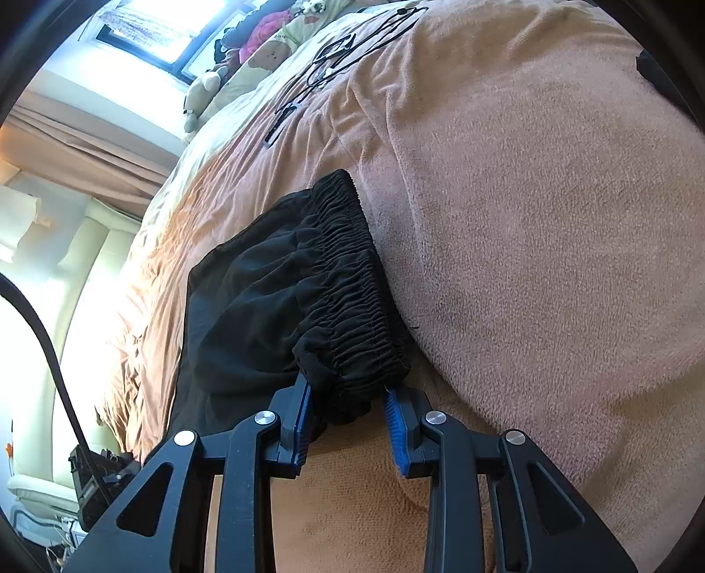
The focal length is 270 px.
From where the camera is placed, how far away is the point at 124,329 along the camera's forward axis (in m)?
0.58

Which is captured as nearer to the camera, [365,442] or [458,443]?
[458,443]

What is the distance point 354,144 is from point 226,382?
0.658 ft

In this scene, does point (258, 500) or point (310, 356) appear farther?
point (310, 356)

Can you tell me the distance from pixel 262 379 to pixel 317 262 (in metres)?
0.07

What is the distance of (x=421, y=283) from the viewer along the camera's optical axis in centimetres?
13.7

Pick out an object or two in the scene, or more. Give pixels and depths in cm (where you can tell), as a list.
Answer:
- black cord (49, 352)
- gathered elastic waistband (352, 282): 12.8 cm
- cream padded headboard (83, 273)

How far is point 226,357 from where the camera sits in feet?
0.50

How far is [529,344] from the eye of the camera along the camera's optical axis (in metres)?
0.09

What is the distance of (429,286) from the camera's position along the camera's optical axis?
133mm

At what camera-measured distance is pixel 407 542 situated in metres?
0.10

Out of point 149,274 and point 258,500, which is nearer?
point 258,500

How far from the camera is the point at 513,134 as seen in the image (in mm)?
118

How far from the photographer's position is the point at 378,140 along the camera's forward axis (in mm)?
193

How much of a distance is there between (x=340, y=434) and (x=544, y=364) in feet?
0.37

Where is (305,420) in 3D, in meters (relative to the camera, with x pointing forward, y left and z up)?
(0.085, 0.014, -0.037)

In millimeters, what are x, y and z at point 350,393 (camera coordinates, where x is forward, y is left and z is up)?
(106, 0, -34)

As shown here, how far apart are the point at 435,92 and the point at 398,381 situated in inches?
8.02
